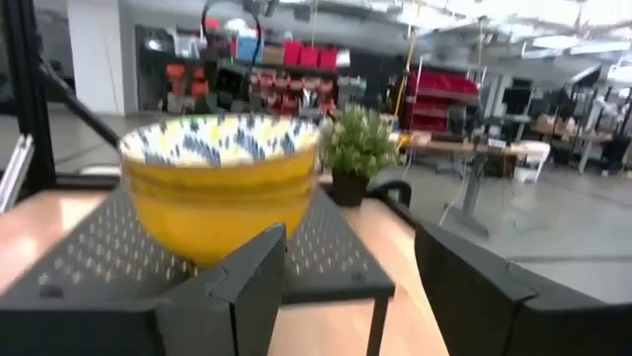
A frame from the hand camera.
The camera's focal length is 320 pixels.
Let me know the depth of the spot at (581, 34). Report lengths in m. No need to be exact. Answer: 4.12 metres
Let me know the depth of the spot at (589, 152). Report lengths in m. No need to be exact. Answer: 4.34 metres
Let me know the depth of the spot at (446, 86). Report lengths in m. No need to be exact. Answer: 4.27 metres
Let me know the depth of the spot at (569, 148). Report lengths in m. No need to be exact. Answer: 4.39 metres
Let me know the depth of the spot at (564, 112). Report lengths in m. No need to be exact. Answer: 4.28 metres
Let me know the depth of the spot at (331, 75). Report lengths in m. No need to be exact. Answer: 2.27 metres
